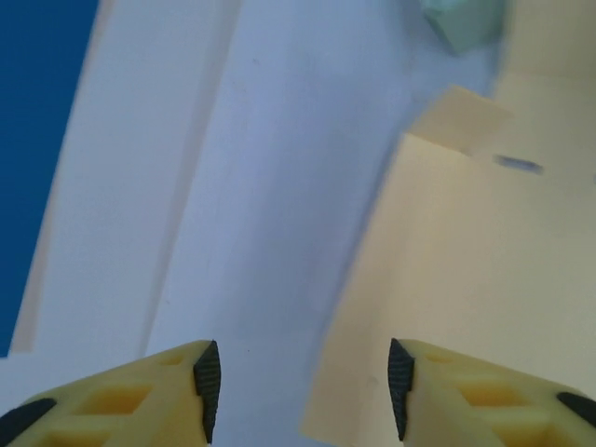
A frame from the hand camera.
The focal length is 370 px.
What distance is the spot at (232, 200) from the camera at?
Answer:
352 mm
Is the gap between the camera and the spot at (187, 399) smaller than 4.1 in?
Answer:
Yes
